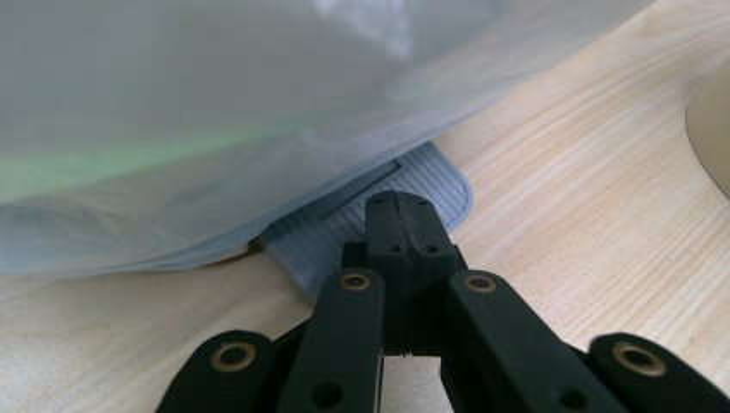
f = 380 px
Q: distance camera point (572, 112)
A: The camera is 18 centimetres from point (572, 112).
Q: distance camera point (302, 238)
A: The camera is 12 centimetres from point (302, 238).
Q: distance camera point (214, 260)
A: The camera is 12 centimetres from point (214, 260).
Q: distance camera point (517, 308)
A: The camera is 6 centimetres from point (517, 308).
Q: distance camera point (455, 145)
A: The camera is 16 centimetres from point (455, 145).
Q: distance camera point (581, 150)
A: The camera is 16 centimetres from point (581, 150).
